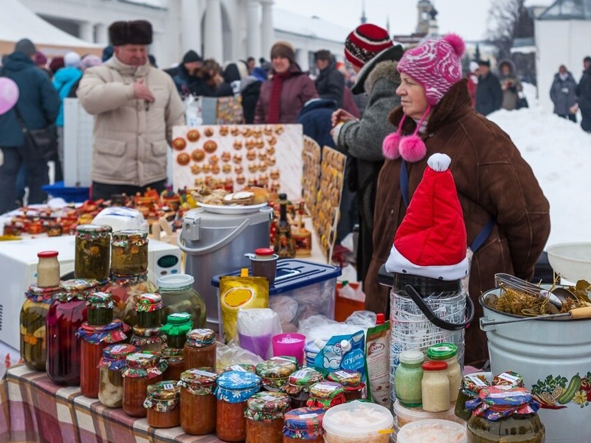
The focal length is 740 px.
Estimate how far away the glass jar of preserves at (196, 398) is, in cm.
170.3
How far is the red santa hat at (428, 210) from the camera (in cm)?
171.1
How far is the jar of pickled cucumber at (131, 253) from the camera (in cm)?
219.5
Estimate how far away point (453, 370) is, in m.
1.58
